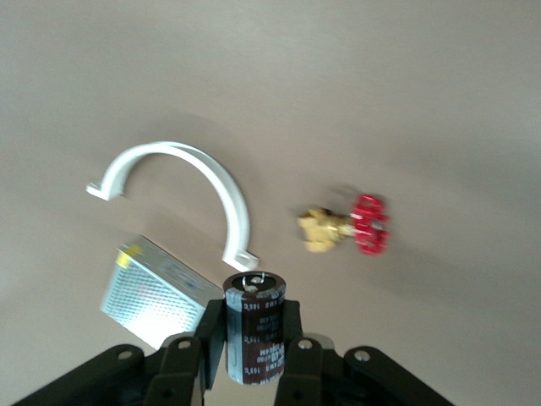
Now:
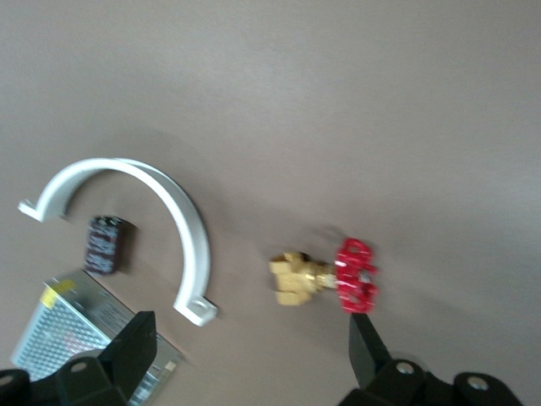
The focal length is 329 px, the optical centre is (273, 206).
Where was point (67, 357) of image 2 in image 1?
[143, 304]
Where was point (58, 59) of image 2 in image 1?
[99, 59]
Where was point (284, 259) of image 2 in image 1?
[310, 215]
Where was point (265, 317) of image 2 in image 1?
[297, 263]
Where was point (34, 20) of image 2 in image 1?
[74, 26]
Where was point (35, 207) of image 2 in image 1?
[99, 189]
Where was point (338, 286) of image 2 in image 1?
[356, 234]
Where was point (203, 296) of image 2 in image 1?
[245, 250]
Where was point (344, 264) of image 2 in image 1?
[360, 216]
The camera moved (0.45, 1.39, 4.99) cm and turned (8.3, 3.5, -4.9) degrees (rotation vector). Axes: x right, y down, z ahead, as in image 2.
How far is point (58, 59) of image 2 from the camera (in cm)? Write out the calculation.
Match in image 1: (99, 59)
Lens distortion: small
Without the rotation = (99, 59) rotated by (-8.3, -3.5, 4.9) degrees = (94, 95)
Parallax in x = 94 − 58 = 36 px
Pixels from centre = 94 − 273 = -179 px
Depth = (focal length × move right − pixels from centre × move ahead) ÷ parallax = (329 × 0.45 − (-179) × 4.99) ÷ 36 = (148.05 − (-893.21)) ÷ 36 = 1041.26 ÷ 36 = 28.9 cm
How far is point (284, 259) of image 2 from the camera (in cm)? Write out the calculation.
Match in image 1: (310, 215)
Lens distortion: small
Without the rotation = (310, 215) rotated by (-8.3, -3.5, 4.9) degrees = (287, 265)
Parallax in y = 265 − 259 = 6 px, too small to triangulate
Depth by eye ≈ 25.2 cm
